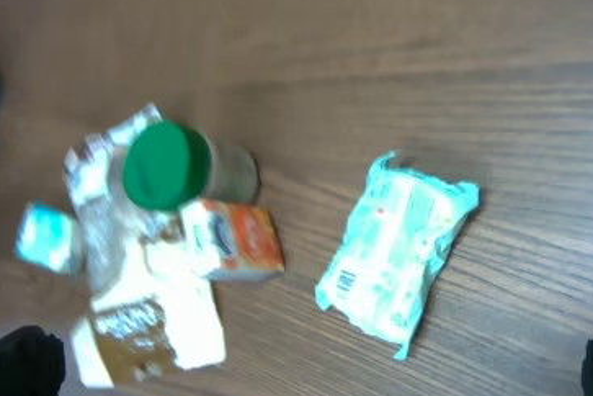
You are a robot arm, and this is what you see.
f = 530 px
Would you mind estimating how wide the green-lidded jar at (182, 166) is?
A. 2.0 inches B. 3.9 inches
A
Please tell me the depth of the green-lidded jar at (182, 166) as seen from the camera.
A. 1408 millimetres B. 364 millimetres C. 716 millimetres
B
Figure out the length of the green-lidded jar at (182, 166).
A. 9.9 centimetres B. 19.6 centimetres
A
